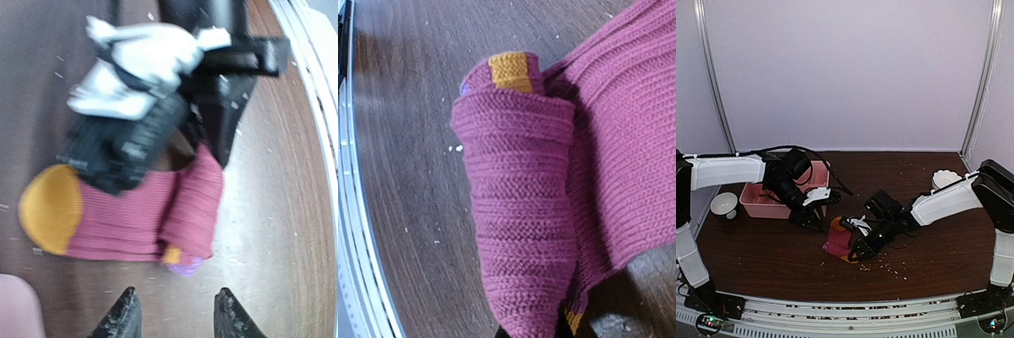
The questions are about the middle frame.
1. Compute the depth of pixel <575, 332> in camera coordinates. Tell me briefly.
The z-distance from the camera to pixel <575, 332> is 3.5 in.
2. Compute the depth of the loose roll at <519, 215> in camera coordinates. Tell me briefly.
The z-distance from the camera to the loose roll at <519, 215> is 2.8 in.
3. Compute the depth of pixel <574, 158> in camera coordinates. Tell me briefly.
The z-distance from the camera to pixel <574, 158> is 3.4 in.
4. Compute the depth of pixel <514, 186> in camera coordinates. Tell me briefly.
The z-distance from the camera to pixel <514, 186> is 2.9 in.
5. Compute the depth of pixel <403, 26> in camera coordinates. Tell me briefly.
The z-distance from the camera to pixel <403, 26> is 7.6 in.
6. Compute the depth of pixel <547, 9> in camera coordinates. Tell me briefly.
The z-distance from the camera to pixel <547, 9> is 4.1 in.
